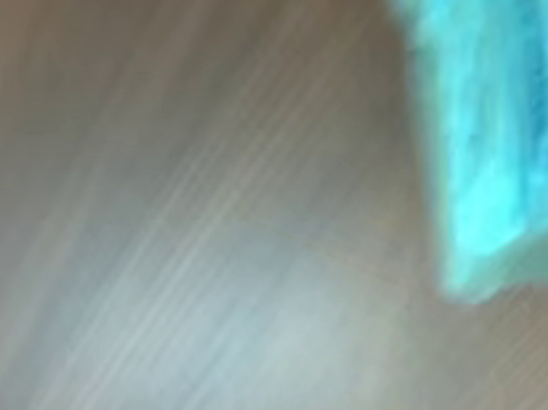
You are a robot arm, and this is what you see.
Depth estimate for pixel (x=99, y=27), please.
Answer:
24.7 centimetres
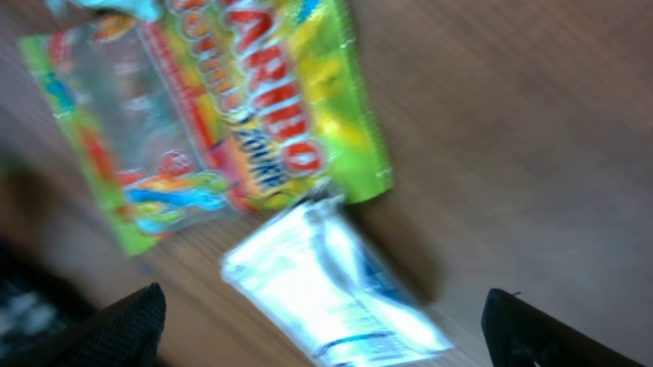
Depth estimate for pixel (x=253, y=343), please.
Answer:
25.0 centimetres
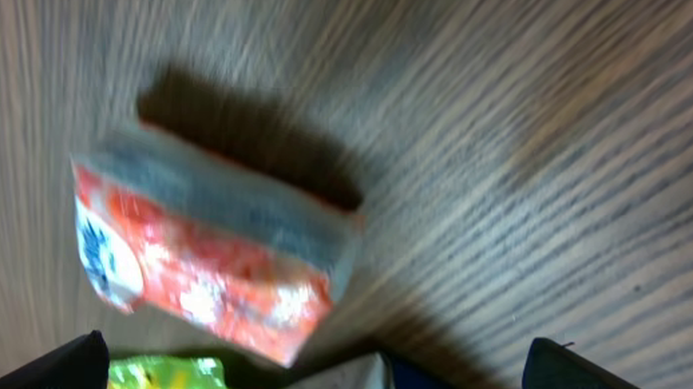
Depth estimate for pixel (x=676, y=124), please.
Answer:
9.2 centimetres
